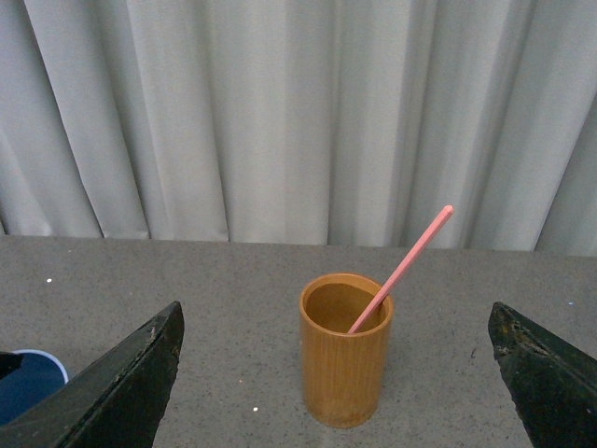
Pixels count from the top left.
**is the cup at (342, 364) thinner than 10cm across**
yes

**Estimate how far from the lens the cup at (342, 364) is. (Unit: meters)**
0.31m

